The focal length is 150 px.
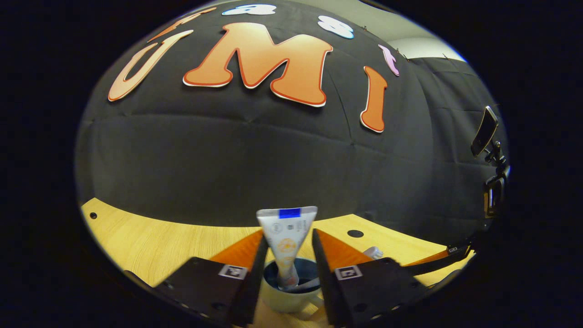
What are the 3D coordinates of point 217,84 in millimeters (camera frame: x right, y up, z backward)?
(-177, 221, -262)

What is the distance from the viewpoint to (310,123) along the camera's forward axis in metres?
0.387

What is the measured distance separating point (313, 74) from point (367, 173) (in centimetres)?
46.0

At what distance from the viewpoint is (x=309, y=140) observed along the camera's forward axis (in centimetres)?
39.6

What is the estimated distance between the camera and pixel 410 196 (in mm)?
750

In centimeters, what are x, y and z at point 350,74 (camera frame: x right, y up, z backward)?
(22.8, 40.2, -41.9)

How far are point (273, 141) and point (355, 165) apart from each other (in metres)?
0.317

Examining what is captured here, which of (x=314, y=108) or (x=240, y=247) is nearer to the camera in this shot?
(x=240, y=247)

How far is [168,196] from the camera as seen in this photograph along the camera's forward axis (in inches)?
10.59

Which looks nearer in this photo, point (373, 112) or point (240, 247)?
point (240, 247)

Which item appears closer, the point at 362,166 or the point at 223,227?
the point at 223,227

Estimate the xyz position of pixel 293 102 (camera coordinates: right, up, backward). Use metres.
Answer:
(0.005, 0.193, -0.353)

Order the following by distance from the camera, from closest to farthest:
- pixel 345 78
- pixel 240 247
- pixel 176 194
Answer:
pixel 240 247
pixel 176 194
pixel 345 78

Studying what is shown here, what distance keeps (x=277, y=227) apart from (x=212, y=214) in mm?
316

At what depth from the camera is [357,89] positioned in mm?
439

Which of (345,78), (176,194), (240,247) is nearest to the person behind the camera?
(240,247)

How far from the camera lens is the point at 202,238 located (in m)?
0.286

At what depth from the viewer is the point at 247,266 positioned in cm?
7.1

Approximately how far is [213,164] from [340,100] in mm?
435

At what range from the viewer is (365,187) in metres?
0.549

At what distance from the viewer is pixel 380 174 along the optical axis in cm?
57.2

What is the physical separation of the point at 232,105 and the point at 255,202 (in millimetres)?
292

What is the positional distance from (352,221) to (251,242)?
22.92 inches
